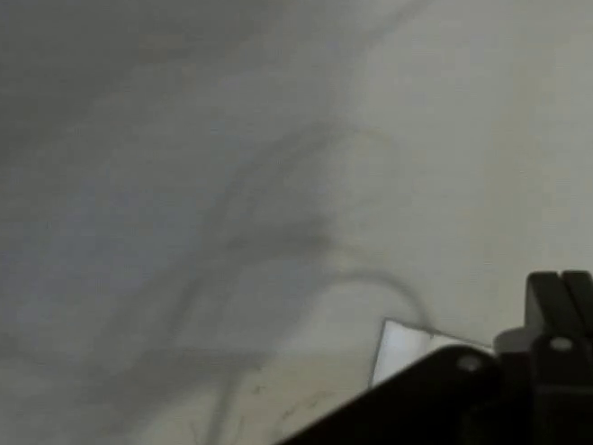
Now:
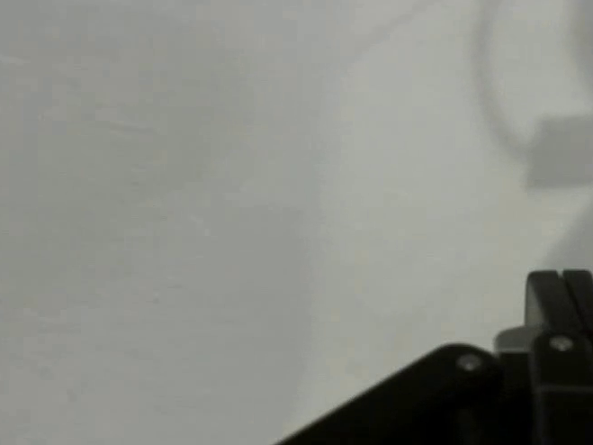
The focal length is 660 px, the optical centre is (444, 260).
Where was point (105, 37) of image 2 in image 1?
out of view
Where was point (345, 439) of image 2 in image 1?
on the gripper
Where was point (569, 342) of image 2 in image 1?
on the gripper
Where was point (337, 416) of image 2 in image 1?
on the gripper
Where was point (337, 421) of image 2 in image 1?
on the gripper
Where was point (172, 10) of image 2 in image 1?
out of view
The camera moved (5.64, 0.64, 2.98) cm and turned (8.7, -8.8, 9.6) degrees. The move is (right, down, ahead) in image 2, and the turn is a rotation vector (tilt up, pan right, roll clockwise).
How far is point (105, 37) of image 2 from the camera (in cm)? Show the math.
Match in image 1: out of view, so can't triangulate
Estimated depth ≈ 35.5 cm
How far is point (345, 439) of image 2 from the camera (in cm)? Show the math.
Match in image 1: it moves with the camera, so can't triangulate
Estimated depth ≈ 9.9 cm
